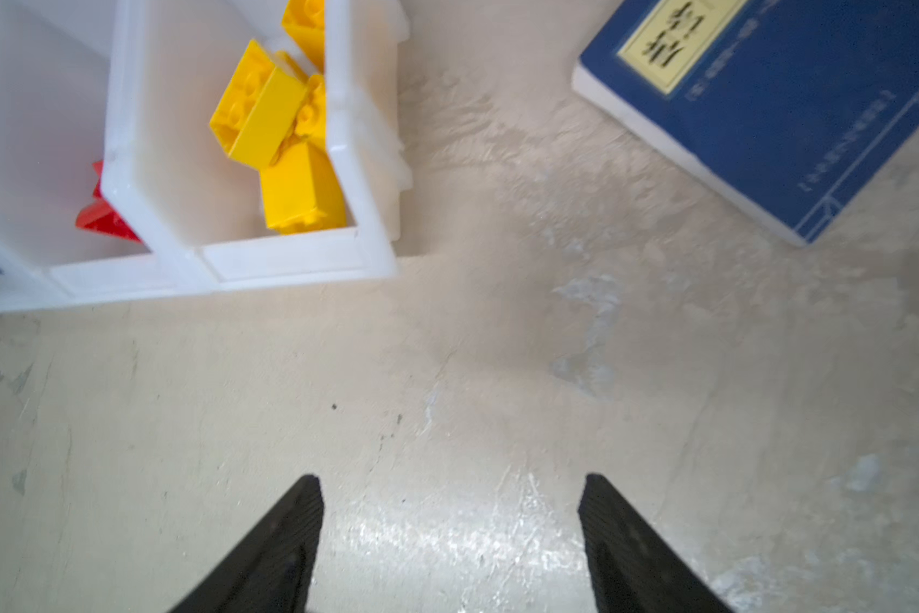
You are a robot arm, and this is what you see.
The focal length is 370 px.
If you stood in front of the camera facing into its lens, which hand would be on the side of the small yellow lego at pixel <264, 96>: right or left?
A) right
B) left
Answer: A
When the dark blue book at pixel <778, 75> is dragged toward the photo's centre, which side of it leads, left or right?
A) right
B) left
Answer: B
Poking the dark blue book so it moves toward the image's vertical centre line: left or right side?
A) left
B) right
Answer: B
